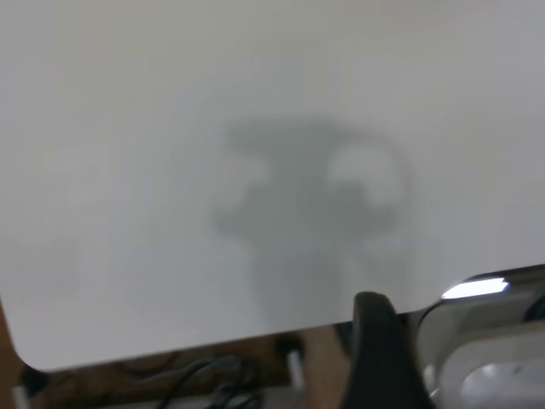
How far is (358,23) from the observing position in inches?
18.47

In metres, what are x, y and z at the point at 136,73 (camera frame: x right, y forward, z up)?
(-0.132, 0.491, 0.128)

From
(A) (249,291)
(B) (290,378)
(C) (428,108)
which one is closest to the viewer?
(C) (428,108)

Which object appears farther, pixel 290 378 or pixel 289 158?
pixel 290 378

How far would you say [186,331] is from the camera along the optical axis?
51.8 centimetres

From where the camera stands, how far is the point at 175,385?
1271mm

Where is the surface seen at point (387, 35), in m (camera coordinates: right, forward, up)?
(0.097, 0.468, 0.157)

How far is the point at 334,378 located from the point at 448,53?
96.8cm

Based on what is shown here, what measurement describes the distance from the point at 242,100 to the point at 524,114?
0.829 ft

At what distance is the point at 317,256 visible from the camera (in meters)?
0.50

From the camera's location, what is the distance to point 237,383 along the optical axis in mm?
1276

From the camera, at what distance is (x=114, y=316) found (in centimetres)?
52.3

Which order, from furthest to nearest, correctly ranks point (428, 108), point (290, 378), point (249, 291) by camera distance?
point (290, 378) > point (249, 291) > point (428, 108)

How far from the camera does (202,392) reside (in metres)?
1.27

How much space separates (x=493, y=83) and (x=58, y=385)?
1232 mm

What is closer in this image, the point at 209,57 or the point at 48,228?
the point at 209,57

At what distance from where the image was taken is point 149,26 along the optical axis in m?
0.48

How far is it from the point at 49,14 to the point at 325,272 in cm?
35.5

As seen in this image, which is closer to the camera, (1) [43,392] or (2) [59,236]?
(2) [59,236]

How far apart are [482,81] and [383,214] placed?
0.476ft

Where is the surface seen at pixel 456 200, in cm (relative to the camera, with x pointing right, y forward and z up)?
(16.2, 47.9, 0.9)

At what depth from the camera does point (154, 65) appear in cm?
48.9

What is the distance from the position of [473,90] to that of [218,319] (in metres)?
0.32
